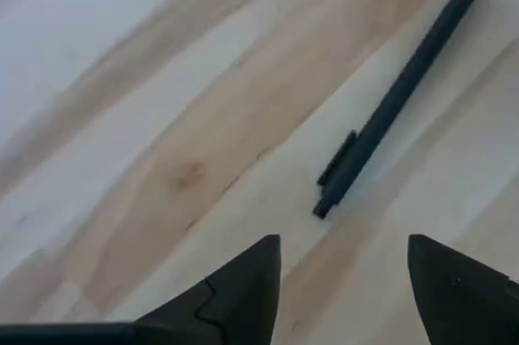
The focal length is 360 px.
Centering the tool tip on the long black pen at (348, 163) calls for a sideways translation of 0.6 centimeters to the right.
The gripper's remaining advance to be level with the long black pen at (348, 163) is 6.1 centimeters.
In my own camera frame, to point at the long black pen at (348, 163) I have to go up.
